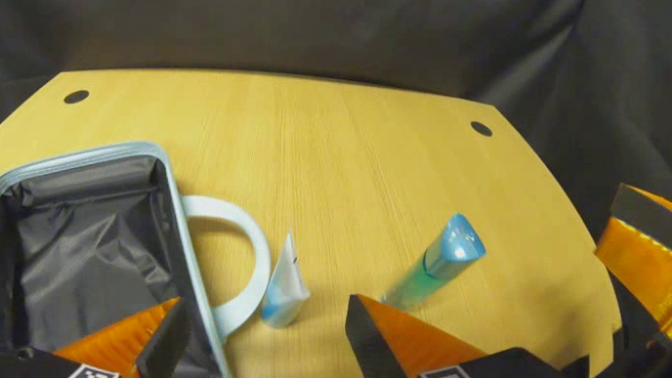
### How far off is the suitcase near (56, 269) from whoever took this picture (mm)?
203

### In the actual world, the wooden table near (349, 151) is how far from the suitcase near (56, 269) (mm)?
405

### 200 millimetres: is the wooden table near (349, 151) farther than that from the camera?
Yes

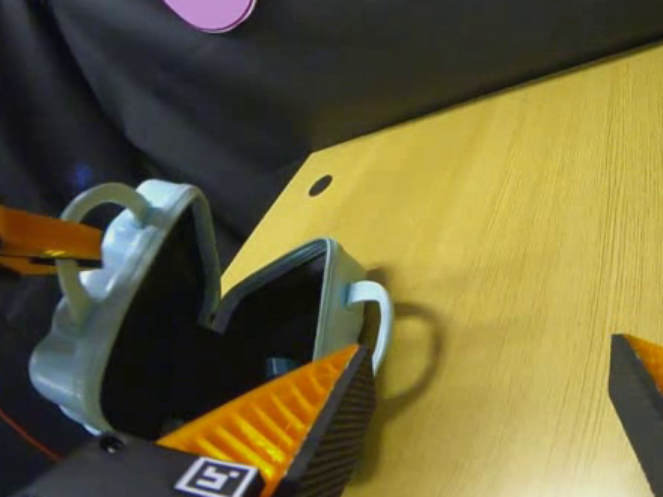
### How far off is the spot at (431, 148) from whoever took this picture (mm)?
697

### In the actual world, the spot at (431, 148) is how far from the spot at (448, 29) (mm)?
201

### 800 millimetres: is the spot at (448, 29) farther than that from the camera?
No

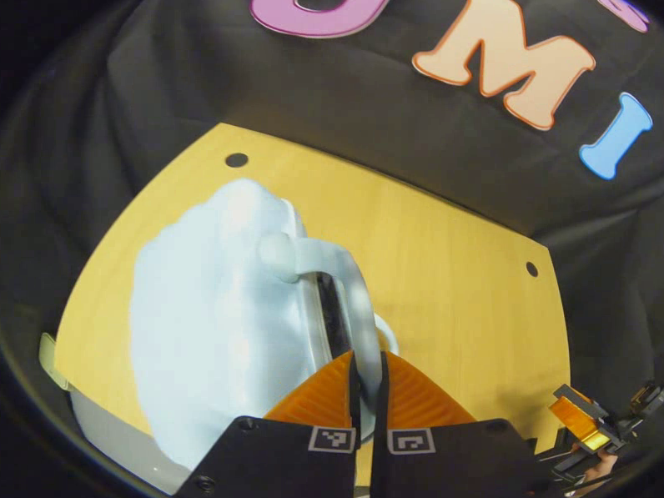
### How far off is the yellow wooden table near (459, 278) from whoever took this picture (mm)?
514

### In the actual world, the yellow wooden table near (459, 278) is how far from the spot at (454, 64) (mm)?
494

### 600 millimetres: is the spot at (454, 64) farther than that from the camera?
No

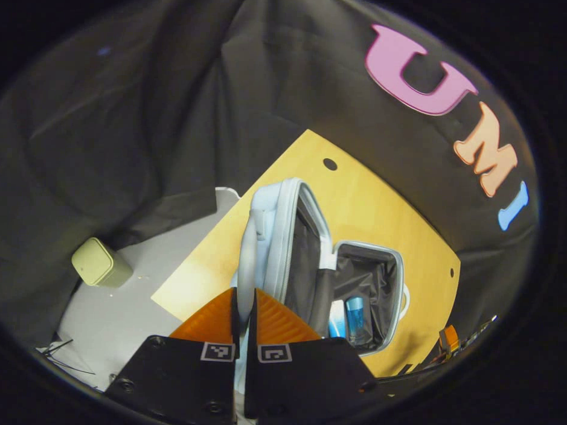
### How far off is the small pale green box near (101, 263) from whoever took this picture (mm)?
502

### In the actual world, the small pale green box near (101, 263) is how far from the spot at (142, 81) (mm)?
784

### 100 millimetres: is the spot at (223, 270) farther than that from the camera?
Yes

